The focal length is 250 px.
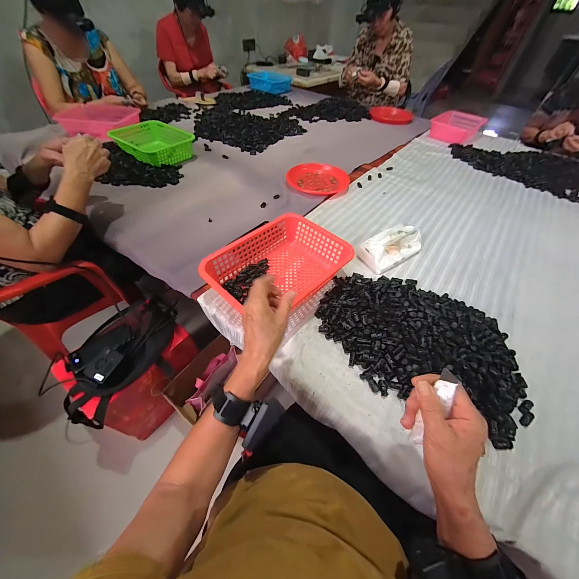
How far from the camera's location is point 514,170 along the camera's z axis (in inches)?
38.00

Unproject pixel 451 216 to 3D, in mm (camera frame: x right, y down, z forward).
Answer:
(518, -234, 792)

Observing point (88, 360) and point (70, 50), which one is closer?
point (88, 360)

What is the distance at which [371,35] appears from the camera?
4.474ft

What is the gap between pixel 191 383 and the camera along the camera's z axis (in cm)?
82.1

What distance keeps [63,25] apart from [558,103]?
2312mm

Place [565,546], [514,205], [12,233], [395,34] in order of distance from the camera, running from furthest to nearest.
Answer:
[395,34], [514,205], [12,233], [565,546]

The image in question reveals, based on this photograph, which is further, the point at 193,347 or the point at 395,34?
the point at 395,34

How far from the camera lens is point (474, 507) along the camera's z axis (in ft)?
0.82

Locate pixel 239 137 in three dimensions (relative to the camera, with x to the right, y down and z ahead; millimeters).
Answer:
(-215, -649, 1058)

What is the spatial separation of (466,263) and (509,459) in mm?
441

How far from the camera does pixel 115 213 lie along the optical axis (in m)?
0.76

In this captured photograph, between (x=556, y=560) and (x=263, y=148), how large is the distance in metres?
1.29

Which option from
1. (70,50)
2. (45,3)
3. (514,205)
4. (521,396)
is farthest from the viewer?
(70,50)

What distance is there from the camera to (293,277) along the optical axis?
605 millimetres

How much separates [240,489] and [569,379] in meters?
0.63

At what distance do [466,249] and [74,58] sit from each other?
1783 millimetres

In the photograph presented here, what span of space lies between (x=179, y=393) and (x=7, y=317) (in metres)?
0.48

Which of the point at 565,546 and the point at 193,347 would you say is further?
the point at 193,347

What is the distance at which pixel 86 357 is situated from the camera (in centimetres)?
64.9

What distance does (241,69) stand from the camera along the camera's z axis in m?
2.20

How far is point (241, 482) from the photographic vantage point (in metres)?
0.39

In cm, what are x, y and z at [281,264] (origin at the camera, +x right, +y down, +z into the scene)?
(-2.1, -6.5, 63.1)
